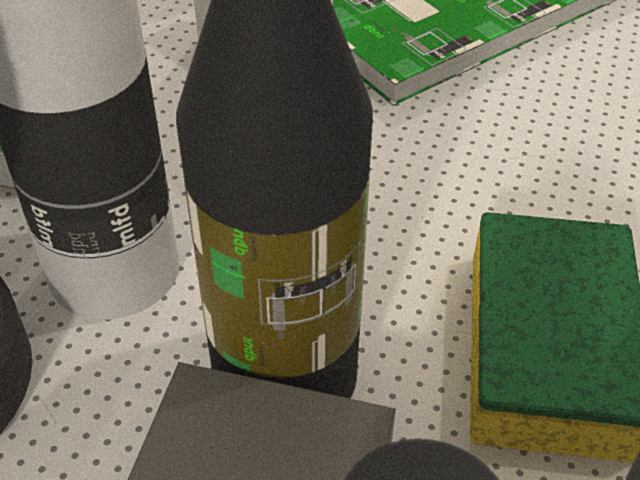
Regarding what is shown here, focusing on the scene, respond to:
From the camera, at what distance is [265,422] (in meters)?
0.31

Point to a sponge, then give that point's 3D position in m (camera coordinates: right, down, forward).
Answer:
(555, 337), at (0.091, 0.038, 0.350)

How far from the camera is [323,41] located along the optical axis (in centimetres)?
24.4

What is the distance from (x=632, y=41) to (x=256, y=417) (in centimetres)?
35.7

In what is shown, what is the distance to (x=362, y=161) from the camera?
0.27m

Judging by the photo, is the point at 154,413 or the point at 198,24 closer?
the point at 154,413

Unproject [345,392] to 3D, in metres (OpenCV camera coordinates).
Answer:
(0.010, 0.060, 0.357)

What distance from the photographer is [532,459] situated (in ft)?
1.15

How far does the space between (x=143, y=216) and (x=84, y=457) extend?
0.317 ft

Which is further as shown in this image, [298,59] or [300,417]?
[300,417]

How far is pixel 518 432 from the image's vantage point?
1.120 feet

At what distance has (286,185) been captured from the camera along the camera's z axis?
257 mm

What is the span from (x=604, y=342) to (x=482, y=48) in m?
0.23

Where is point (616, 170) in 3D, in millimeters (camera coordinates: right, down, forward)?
(151, -35, 461)

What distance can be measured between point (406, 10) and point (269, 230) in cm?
30.0

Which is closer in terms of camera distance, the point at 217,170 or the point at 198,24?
the point at 217,170

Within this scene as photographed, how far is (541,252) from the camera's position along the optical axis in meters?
0.38

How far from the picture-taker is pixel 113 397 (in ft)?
1.21
